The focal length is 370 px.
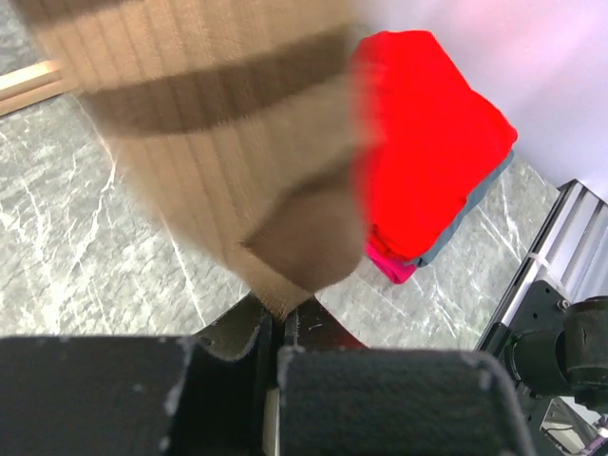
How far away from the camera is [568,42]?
42.6 centimetres

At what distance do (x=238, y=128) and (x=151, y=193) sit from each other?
28 mm

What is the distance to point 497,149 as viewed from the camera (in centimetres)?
44.5

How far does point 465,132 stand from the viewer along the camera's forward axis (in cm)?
43.8

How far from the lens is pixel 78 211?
0.34m

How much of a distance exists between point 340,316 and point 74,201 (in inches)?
10.85

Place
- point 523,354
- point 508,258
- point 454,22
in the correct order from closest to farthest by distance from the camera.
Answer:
point 523,354 < point 508,258 < point 454,22

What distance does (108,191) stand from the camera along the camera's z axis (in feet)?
1.17

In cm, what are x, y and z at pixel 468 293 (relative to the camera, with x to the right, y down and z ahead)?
(18.7, 7.0, 41.6)

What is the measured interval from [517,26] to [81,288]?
1.821 feet

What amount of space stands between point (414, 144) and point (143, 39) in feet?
1.21

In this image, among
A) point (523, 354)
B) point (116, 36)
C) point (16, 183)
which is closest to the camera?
point (116, 36)

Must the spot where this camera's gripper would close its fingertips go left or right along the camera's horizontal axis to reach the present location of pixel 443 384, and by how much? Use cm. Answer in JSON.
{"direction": "right", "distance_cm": 1.8}

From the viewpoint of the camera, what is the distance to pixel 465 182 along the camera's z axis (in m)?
0.40

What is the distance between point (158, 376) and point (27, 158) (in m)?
0.41

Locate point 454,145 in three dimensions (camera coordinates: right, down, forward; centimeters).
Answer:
(17.4, -9.7, 42.3)

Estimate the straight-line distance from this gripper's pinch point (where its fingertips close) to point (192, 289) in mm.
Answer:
218

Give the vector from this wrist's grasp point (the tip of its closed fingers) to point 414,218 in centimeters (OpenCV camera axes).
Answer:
(11.5, -2.9, 21.3)

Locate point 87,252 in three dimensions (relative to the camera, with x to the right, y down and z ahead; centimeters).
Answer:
(-19.3, 2.0, 33.1)

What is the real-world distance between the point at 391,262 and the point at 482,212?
169 millimetres

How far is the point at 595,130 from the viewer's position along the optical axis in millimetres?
470

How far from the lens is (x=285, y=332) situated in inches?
3.32

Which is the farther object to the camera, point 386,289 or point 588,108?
point 588,108

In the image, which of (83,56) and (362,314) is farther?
(362,314)

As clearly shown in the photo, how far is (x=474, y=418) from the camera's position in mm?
30

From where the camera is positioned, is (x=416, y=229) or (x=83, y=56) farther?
(x=416, y=229)

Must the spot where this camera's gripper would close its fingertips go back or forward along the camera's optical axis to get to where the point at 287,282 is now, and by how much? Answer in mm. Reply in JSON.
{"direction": "back", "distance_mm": 51}
